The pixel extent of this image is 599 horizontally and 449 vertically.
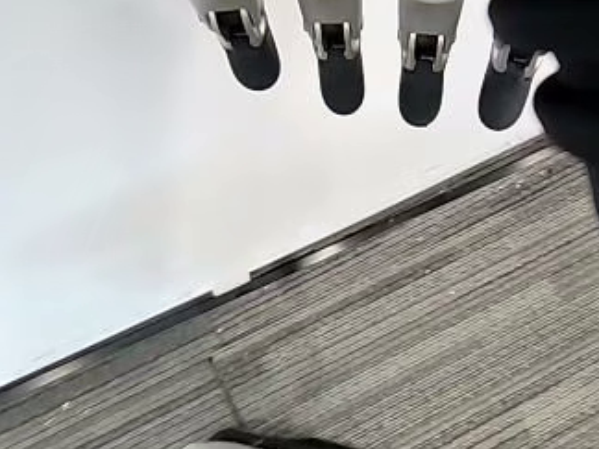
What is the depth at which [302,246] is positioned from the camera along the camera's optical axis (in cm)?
60.0

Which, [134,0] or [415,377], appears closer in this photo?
[134,0]

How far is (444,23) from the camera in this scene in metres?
0.159

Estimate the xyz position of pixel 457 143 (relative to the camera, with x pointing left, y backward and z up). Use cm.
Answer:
(-14.5, -52.1, 7.5)

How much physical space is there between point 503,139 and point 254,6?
1.522ft

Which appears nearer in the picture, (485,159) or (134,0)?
(134,0)

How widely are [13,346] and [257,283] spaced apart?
0.701 feet

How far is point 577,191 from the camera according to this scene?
0.587 m

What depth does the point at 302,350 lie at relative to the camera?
0.579 meters

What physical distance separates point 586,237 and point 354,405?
0.299 meters

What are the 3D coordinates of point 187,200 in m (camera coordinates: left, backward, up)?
(0.073, -0.404, 0.016)

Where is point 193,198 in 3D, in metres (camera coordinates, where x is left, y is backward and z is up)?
(0.071, -0.408, 0.017)

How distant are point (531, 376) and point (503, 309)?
7.2cm

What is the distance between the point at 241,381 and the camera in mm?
577

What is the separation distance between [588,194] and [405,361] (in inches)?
10.39

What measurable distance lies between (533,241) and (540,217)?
28 mm

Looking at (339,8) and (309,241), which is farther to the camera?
(309,241)

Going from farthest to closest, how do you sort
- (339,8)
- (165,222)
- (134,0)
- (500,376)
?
(500,376)
(165,222)
(134,0)
(339,8)

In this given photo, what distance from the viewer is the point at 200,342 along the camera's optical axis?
59.0 cm

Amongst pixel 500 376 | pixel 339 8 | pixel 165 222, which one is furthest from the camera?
pixel 500 376

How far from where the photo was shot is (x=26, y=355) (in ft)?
1.835

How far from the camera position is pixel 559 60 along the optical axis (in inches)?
2.33

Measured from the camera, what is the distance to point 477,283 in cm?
57.7
